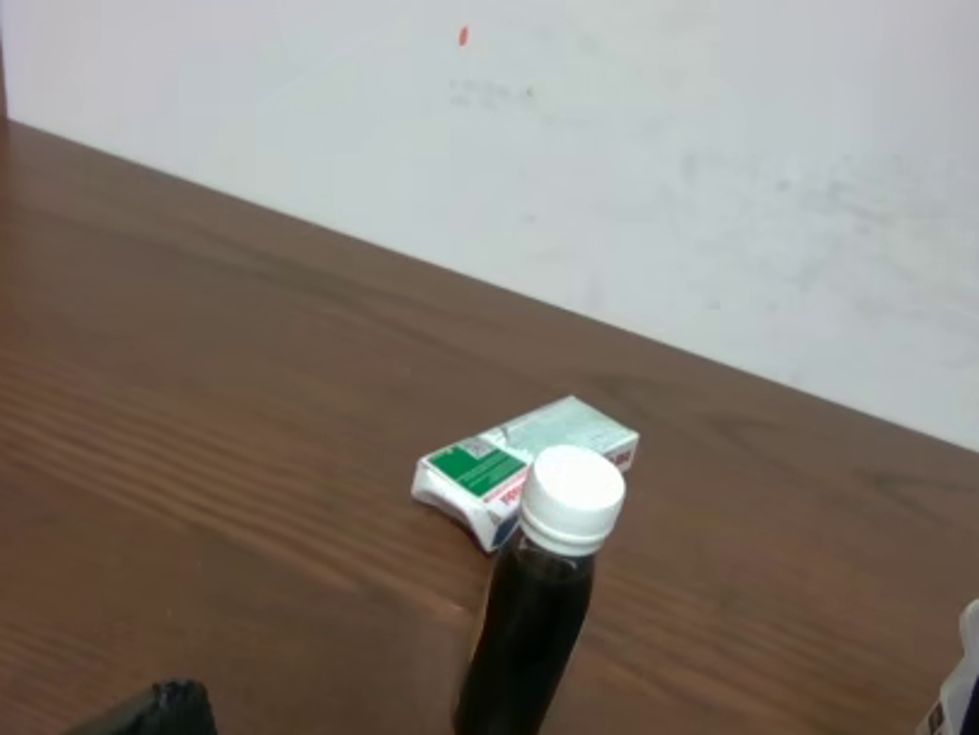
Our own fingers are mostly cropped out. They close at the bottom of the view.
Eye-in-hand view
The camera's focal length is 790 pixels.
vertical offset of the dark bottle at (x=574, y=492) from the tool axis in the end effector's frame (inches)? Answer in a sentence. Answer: For the arm to point straight at the dark bottle at (x=574, y=492), its up/down shift in the gripper frame is 1.7 in down.
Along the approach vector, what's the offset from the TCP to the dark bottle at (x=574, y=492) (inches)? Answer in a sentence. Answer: The remaining forward travel before the fingers are even with the dark bottle at (x=574, y=492) is 5.1 in.
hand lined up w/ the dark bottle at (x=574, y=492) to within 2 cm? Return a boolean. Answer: false
